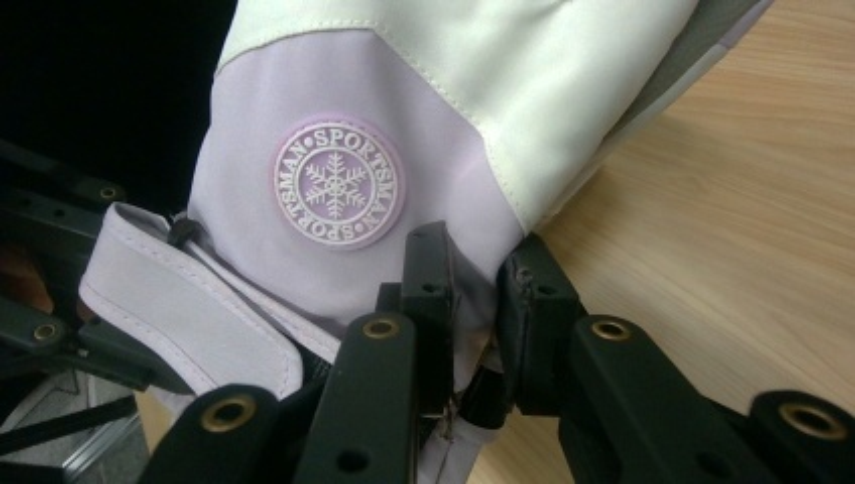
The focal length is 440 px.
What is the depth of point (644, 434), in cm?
5.1
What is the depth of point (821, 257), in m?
0.232
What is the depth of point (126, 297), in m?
0.128
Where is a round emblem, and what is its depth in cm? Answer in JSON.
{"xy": [339, 184], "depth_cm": 9.7}
